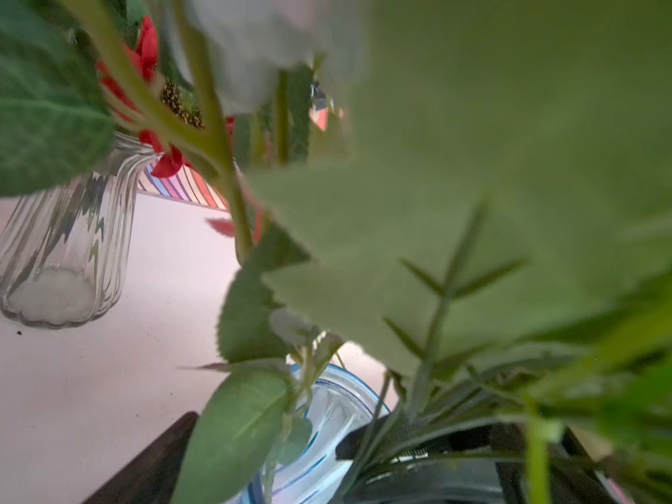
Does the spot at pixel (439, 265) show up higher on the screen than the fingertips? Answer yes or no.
Yes.
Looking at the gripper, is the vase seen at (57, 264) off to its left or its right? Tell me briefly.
I'm going with left.
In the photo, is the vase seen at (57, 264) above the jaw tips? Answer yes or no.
Yes.
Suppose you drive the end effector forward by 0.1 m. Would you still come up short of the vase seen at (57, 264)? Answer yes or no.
Yes.
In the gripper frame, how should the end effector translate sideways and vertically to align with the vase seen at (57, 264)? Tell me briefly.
Move the gripper 0.258 m left and 0.034 m down.
